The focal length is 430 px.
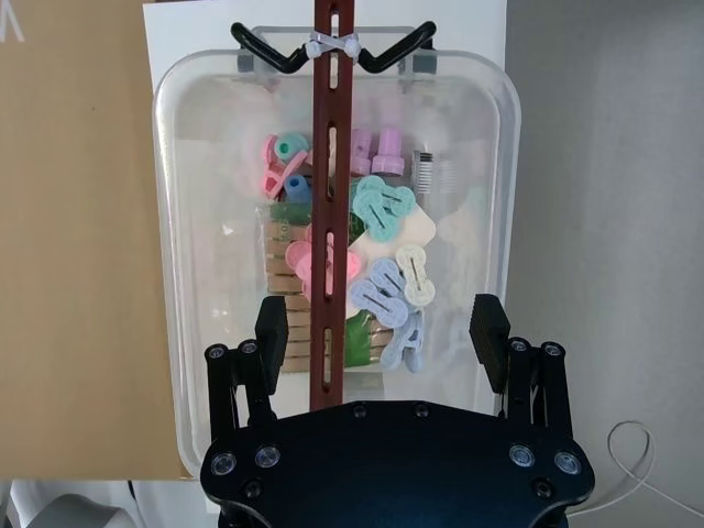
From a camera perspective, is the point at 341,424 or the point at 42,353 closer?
the point at 341,424

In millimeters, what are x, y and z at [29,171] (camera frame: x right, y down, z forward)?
(-322, -94, 429)

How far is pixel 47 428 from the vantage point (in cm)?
49.2

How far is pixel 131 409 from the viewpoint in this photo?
1.589 ft

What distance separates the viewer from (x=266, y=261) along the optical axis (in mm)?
384

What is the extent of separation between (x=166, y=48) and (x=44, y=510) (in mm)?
563

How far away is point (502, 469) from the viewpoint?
0.106 meters

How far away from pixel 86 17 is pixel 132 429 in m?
0.429

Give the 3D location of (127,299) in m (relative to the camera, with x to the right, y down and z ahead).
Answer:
(-0.237, 0.037, 0.457)

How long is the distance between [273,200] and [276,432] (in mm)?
290

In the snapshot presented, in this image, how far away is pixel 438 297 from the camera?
0.397m

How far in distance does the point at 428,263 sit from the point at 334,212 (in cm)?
19.2

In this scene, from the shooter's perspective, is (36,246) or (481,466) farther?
(36,246)

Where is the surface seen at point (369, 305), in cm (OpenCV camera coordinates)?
(1.6, 3.4, 36.2)

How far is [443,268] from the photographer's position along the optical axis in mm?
397

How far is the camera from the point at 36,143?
424 millimetres

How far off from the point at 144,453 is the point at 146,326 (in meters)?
0.158

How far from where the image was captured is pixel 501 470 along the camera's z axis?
4.16 inches

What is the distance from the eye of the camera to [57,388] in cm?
48.1

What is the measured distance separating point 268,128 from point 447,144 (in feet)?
0.503

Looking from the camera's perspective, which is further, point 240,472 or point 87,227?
point 87,227

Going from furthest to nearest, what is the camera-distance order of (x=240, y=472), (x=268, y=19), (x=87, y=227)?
(x=87, y=227), (x=268, y=19), (x=240, y=472)

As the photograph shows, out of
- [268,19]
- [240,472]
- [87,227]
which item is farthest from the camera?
[87,227]
